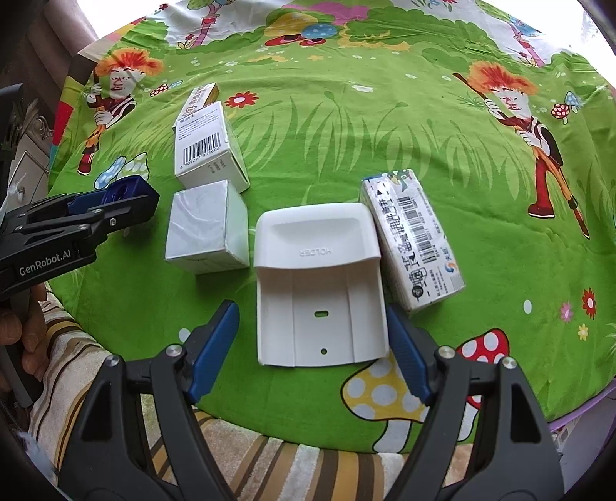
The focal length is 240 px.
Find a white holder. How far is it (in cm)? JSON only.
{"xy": [320, 285], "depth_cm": 12.5}
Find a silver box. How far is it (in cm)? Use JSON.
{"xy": [206, 227], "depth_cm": 11.3}
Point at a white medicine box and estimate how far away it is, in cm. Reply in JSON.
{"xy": [208, 150], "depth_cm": 12.6}
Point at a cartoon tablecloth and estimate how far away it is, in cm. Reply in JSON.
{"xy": [347, 127], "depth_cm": 17.4}
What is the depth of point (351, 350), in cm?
11.1
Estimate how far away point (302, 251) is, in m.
0.112
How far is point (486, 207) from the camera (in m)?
0.136
